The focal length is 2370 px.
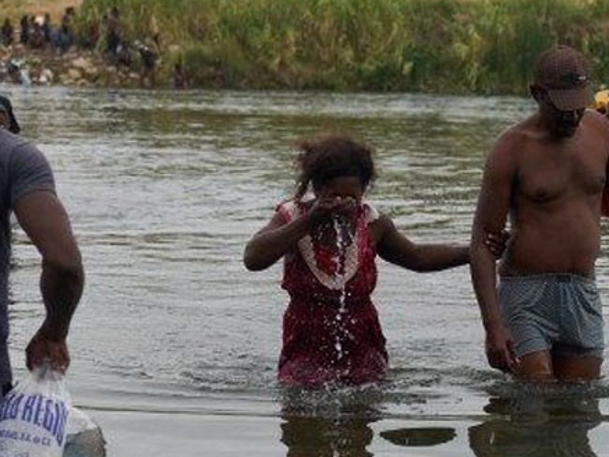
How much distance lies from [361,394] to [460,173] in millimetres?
15563

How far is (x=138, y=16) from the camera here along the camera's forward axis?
175ft

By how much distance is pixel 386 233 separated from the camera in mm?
9123

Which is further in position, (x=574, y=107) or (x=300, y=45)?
(x=300, y=45)

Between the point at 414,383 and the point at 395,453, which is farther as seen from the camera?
the point at 414,383

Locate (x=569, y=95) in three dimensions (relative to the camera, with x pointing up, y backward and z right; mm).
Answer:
(490, -8776, 975)

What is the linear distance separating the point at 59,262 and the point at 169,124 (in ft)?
96.0

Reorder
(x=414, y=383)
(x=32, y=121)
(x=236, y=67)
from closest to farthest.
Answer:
1. (x=414, y=383)
2. (x=32, y=121)
3. (x=236, y=67)

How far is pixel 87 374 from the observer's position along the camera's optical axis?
35.6ft

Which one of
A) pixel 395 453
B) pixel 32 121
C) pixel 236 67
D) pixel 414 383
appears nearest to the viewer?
pixel 395 453

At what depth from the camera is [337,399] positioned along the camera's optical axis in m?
9.56

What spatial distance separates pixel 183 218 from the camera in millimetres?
19167

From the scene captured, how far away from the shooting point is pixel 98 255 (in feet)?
52.5

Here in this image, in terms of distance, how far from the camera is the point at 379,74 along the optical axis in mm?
50384

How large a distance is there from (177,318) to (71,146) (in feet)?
53.0

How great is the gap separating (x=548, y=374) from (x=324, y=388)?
3.04 feet

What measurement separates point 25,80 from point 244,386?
41.8 m

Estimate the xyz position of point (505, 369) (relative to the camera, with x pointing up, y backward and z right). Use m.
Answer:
(-0.54, -9.10, 0.77)

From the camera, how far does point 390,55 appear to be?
5039 cm

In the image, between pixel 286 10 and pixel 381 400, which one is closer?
pixel 381 400

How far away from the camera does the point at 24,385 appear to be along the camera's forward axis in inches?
248

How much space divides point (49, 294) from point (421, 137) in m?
26.4

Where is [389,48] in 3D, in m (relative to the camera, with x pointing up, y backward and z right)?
(3.84, -50.61, 1.81)
